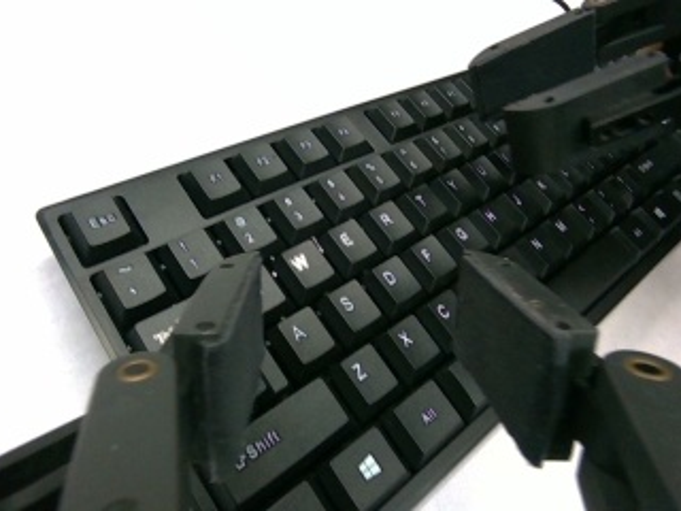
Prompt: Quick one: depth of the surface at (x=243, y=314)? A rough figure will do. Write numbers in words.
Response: eighty-one millimetres

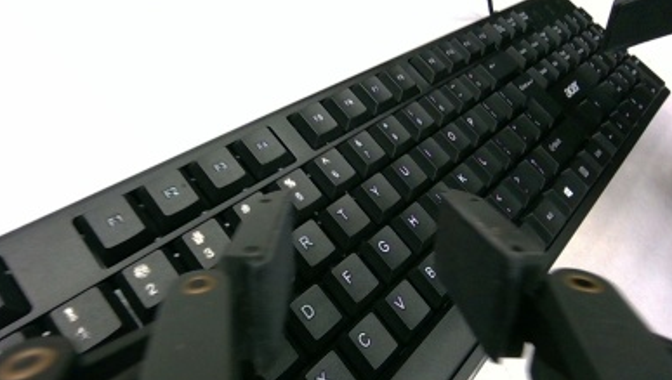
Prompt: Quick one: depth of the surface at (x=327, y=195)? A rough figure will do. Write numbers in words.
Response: one hundred forty-eight millimetres

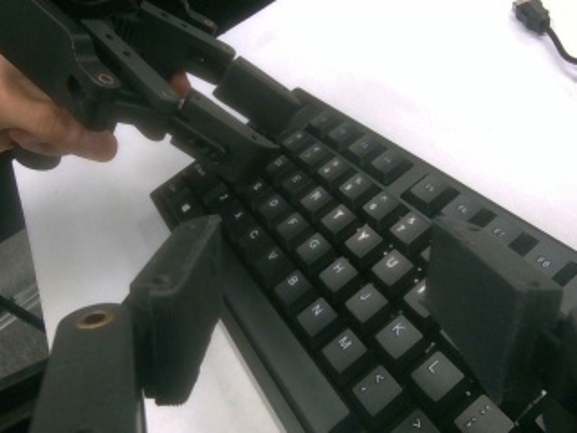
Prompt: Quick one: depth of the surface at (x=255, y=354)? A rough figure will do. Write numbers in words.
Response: one hundred sixty-nine millimetres

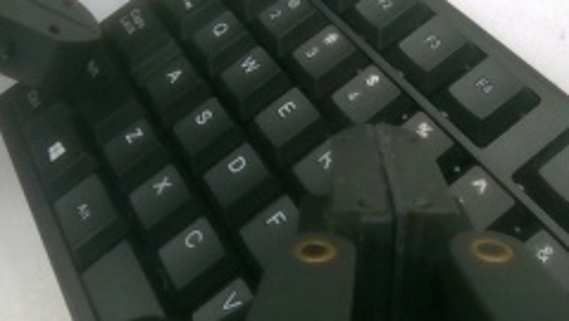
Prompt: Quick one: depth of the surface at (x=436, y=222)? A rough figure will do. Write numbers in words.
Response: seventy-two millimetres

